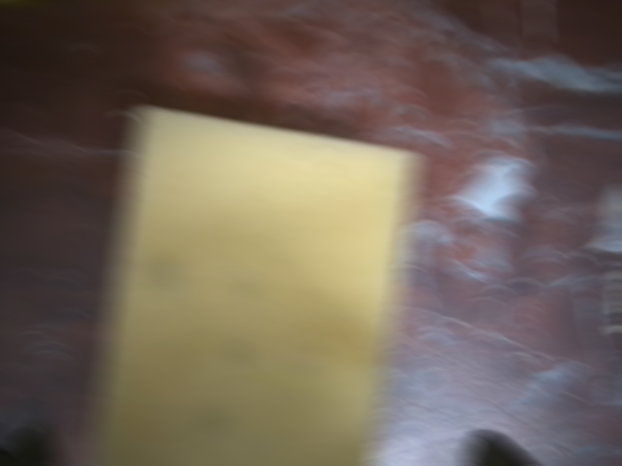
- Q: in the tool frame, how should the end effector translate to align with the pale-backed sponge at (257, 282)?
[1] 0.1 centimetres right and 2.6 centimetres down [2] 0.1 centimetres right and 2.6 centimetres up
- 2
